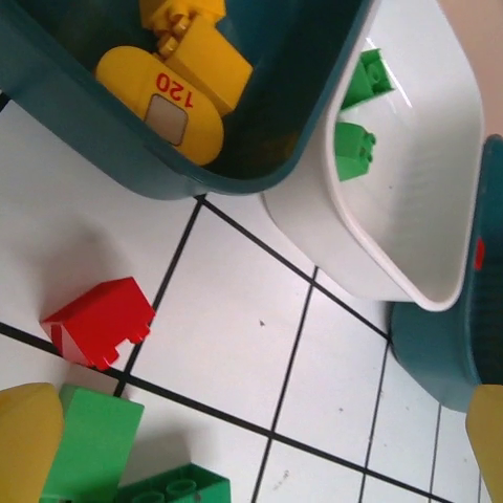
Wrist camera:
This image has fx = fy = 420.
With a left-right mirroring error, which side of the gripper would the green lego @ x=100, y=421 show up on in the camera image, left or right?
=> right
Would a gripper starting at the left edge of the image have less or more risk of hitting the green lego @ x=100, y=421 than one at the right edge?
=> more
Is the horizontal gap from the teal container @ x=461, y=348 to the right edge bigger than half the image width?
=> no
